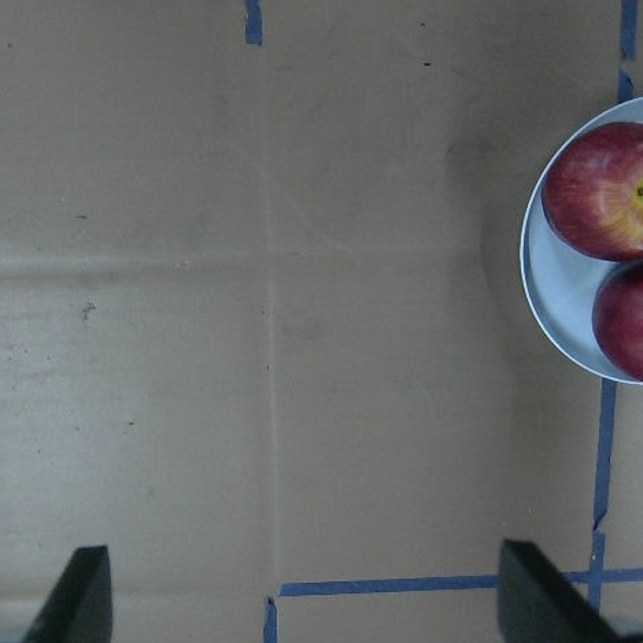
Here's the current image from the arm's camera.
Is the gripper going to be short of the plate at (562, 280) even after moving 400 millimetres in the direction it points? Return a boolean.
False
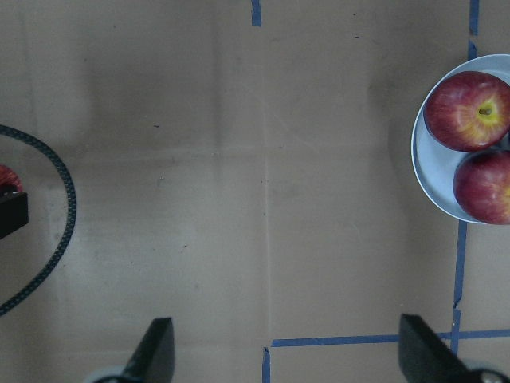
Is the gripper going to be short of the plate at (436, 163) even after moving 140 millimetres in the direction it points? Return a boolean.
True
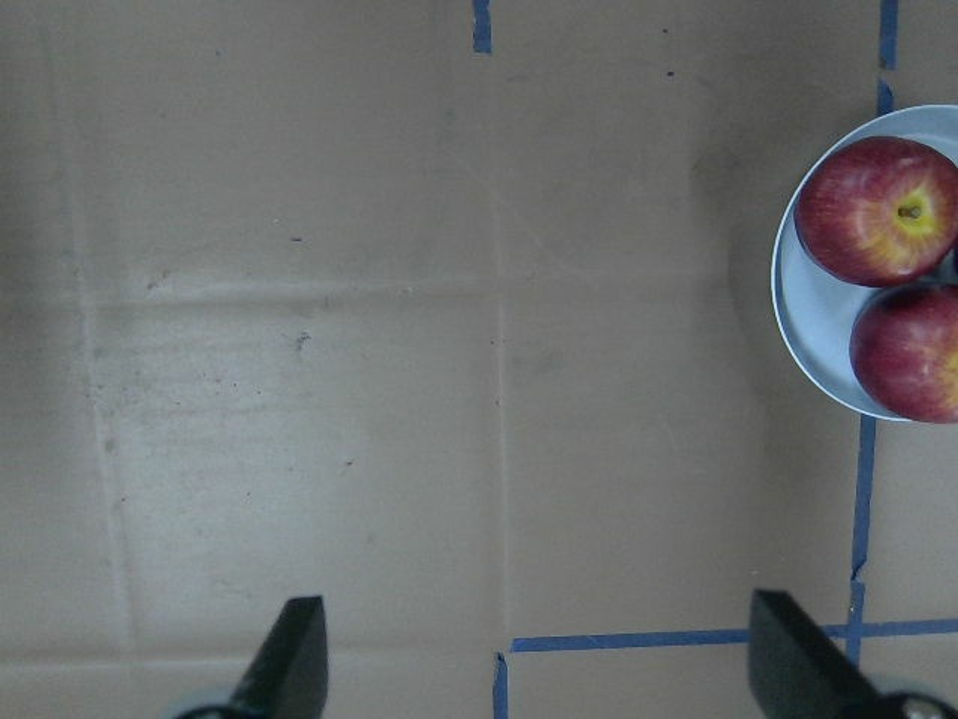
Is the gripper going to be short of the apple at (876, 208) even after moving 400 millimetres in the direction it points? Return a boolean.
False
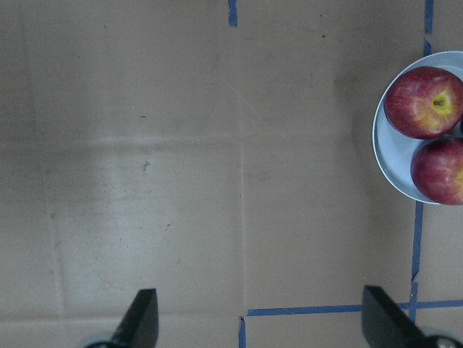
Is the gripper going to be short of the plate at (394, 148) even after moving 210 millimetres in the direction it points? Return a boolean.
True
